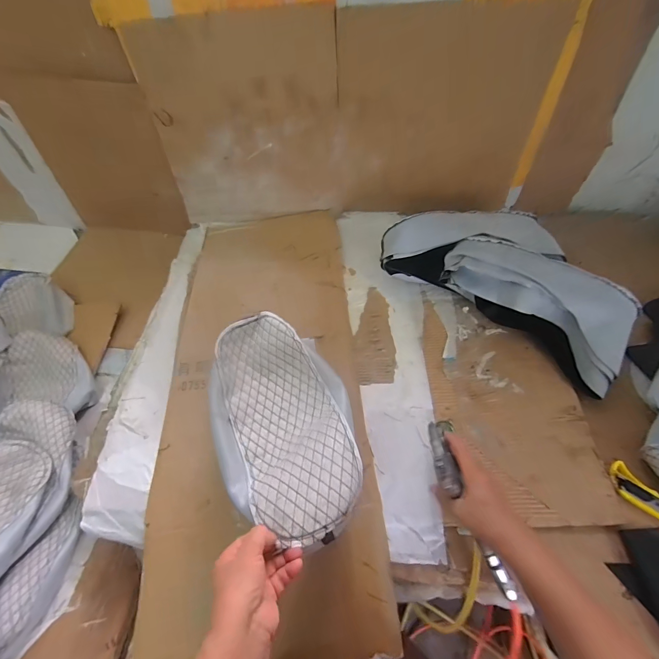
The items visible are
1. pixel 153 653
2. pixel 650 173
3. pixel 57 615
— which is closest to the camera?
pixel 153 653

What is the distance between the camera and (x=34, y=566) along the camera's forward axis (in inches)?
23.22

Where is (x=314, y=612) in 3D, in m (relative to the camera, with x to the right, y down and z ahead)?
(-0.022, 0.403, 0.498)

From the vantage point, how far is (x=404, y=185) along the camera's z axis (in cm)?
84.9

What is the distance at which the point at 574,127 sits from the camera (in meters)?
0.747

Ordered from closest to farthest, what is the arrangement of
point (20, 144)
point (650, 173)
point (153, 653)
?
1. point (153, 653)
2. point (650, 173)
3. point (20, 144)

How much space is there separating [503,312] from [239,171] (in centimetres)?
69.2

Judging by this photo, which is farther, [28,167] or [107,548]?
[28,167]

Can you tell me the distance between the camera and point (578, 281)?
1.950 ft

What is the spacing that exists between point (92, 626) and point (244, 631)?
19.86 inches

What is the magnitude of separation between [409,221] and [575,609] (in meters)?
0.641

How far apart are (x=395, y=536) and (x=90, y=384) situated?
714mm

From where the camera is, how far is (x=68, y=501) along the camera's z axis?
661 mm

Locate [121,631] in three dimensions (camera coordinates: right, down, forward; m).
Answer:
(-0.365, 0.529, 0.613)

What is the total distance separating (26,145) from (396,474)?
1240 millimetres

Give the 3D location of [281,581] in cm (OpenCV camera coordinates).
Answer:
(-5.2, 27.2, 37.7)

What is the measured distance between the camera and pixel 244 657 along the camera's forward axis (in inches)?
11.28

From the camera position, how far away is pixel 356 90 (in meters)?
0.726

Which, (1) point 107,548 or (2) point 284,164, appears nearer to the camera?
(1) point 107,548

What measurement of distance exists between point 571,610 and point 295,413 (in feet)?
1.216

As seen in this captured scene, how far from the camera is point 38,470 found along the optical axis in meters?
0.638

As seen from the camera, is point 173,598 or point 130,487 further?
point 130,487

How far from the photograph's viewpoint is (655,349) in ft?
2.081
